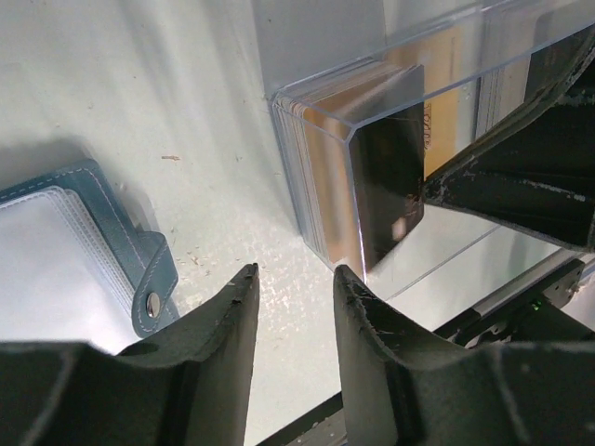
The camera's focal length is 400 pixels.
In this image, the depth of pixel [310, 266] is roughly 24.4 centimetres.
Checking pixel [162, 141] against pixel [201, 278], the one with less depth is pixel [162, 141].
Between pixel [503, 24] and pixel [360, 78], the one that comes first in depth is pixel [360, 78].
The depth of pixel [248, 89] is 17.3 centimetres.
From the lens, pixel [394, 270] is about 29.2 centimetres away.
